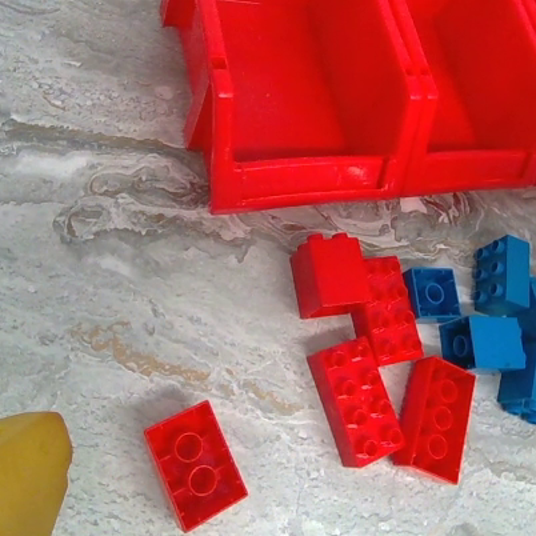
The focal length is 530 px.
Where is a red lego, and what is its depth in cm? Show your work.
Pixel: (438, 399)
Edges: (424, 470), (446, 362)
Apparent size = sqrt((446 - 424)^2 + (470 - 362)^2) = 110 px
Actual size: about 6.2 cm
Distance from the camera = focal length * actual size / apparent size = 530 * 6.2 / 110 = 29.9 cm
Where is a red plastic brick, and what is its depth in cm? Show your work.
Pixel: (200, 479)
Edges: (174, 417), (215, 514)
Apparent size = sqrt((215 - 174)^2 + (514 - 417)^2) = 105 px
Actual size: about 4.7 cm
Distance from the camera = focal length * actual size / apparent size = 530 * 4.7 / 105 = 23.7 cm
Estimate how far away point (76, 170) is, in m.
0.28
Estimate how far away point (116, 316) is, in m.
0.27
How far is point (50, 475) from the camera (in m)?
0.09
